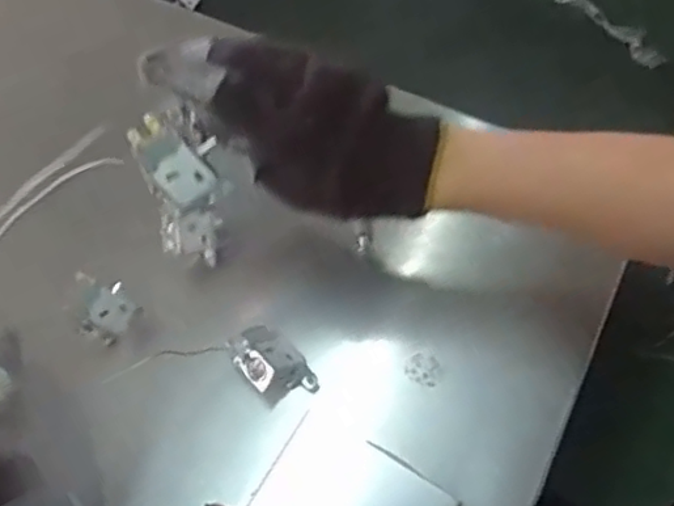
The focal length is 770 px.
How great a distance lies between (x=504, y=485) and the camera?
58.9 cm

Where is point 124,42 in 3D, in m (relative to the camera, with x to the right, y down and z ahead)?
(-0.207, -0.206, 0.755)

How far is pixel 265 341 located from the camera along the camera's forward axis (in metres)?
0.566

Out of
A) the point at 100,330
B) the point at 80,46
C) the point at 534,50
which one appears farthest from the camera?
the point at 534,50

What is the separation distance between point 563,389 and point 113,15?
54.3 centimetres

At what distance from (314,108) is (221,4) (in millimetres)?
700

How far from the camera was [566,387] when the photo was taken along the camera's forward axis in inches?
23.18

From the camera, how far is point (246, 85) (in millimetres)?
440

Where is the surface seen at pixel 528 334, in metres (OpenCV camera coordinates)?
(0.151, 0.064, 0.601)

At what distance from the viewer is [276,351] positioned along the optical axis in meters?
0.559

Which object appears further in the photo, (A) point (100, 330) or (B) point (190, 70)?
(A) point (100, 330)

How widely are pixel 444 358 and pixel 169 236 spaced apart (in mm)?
238

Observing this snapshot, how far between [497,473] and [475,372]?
79 mm

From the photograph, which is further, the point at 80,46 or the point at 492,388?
the point at 80,46

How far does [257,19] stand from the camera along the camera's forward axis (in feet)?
3.538

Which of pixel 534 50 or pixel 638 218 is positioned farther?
pixel 534 50

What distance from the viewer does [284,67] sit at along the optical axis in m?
0.450

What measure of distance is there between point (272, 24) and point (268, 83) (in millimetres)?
680

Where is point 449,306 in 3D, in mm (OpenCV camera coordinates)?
(92, 43, 622)

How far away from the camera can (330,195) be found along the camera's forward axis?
0.465m

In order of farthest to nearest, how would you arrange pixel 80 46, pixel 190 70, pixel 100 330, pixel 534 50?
pixel 534 50
pixel 80 46
pixel 100 330
pixel 190 70

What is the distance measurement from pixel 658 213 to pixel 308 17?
73.1cm

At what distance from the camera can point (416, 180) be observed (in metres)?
0.463
